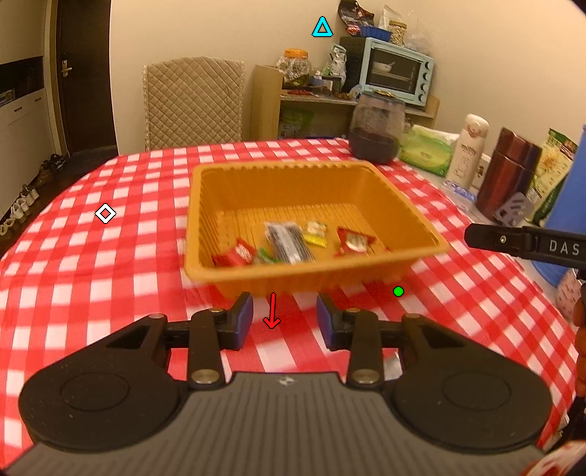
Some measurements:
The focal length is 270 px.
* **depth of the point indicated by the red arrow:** 10 inches
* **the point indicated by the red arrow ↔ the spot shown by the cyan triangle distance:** 58 inches
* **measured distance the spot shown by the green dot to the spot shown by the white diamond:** 17 inches
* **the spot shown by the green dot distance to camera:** 12 inches
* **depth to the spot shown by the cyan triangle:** 45 inches
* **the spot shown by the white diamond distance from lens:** 14 inches
